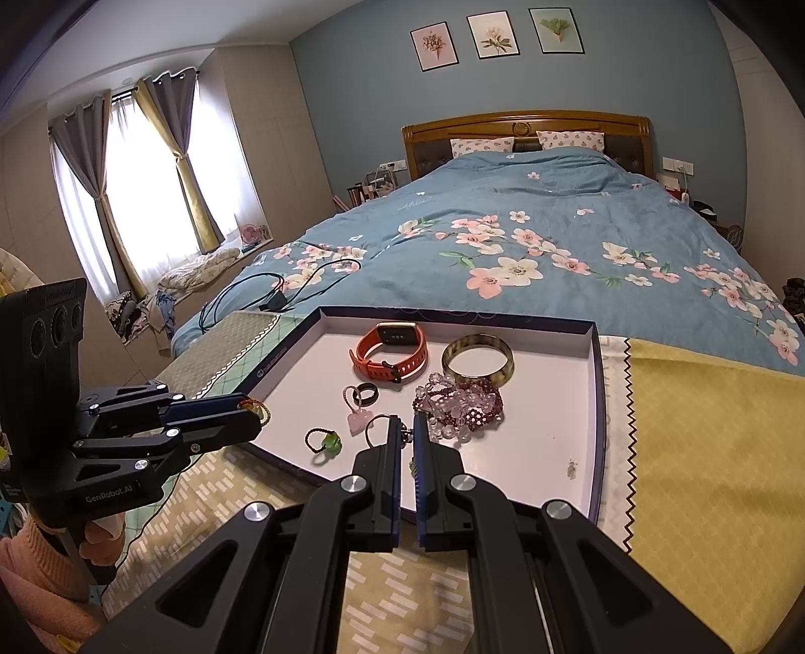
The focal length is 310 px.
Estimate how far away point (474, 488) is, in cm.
7.7
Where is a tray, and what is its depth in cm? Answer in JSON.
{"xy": [543, 453], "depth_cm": 18.5}
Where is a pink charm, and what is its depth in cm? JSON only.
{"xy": [358, 418], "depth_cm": 23.9}
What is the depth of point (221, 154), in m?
1.918
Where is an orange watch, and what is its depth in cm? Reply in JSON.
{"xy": [403, 334], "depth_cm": 30.1}
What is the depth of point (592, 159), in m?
1.253
